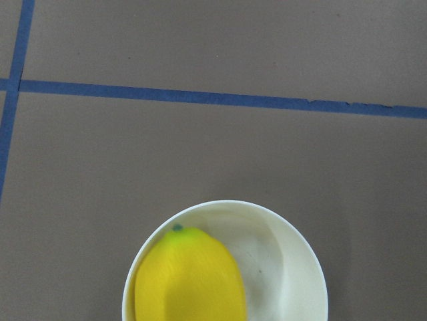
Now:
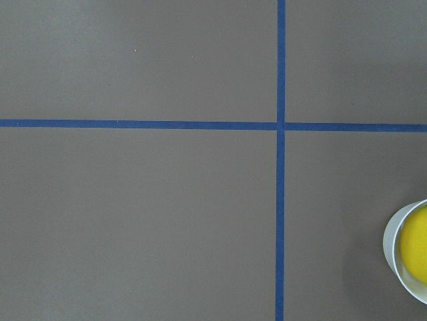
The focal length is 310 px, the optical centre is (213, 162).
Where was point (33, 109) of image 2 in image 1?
out of view
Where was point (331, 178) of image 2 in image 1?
[82, 169]
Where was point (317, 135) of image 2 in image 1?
[68, 102]
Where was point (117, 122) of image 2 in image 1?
out of view
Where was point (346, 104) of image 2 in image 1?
[119, 59]
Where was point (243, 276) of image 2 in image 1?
out of view
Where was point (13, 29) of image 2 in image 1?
out of view
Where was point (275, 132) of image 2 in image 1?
[4, 93]
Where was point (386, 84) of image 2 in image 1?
[182, 34]
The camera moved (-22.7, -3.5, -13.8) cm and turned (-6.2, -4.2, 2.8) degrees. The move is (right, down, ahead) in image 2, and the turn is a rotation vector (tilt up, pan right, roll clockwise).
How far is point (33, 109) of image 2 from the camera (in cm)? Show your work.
In image 1: out of view, so can't triangulate
Estimated depth: about 40.0 cm
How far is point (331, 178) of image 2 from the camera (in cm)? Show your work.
In image 1: (82, 169)
Lens distortion: small
Corrected for the turn = (82, 169) rotated by (6.2, 4.2, -2.8) degrees = (107, 141)
Parallax in x = 107 - 331 = -224 px
Pixels from centre = 107 - 213 = -106 px
Depth = (focal length * move right - pixels from centre * move ahead) / parallax = (310 * (-22.7) - (-106) * (-13.8)) / (-224) = (-7037 - 1462.8) / (-224) = -8499.8 / (-224) = 37.9 cm
